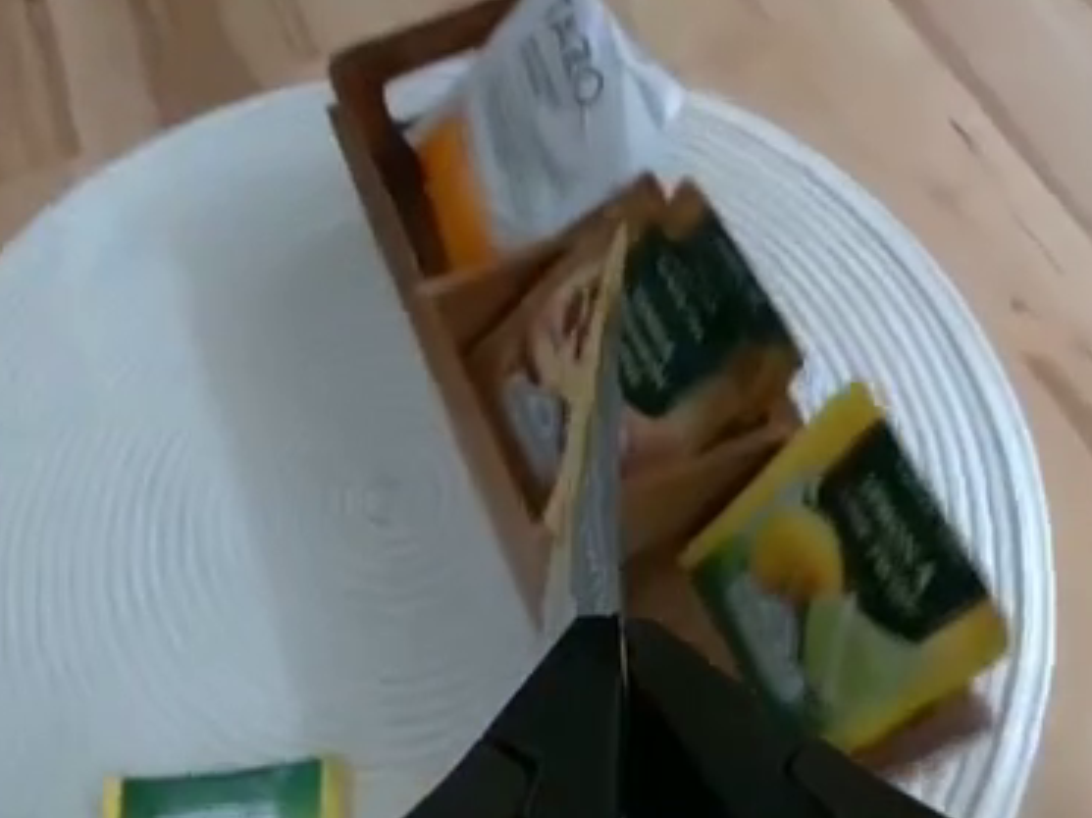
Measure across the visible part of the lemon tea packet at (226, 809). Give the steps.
Real span ≈ 6.5 cm
Edges: (105, 815), (346, 804)
Apparent span = sqrt((346 - 105)^2 + (815 - 804)^2) = 241 px
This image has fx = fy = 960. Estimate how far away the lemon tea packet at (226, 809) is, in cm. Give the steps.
Depth = focal length * real span / apparent span = 960 * 6.5 / 241 = 25.9 cm
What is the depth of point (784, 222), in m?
0.319
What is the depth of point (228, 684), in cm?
26.7
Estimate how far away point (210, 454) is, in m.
0.301
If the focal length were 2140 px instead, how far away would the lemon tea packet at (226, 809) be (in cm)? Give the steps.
Depth = focal length * real span / apparent span = 2140 * 6.5 / 241 = 57.7 cm
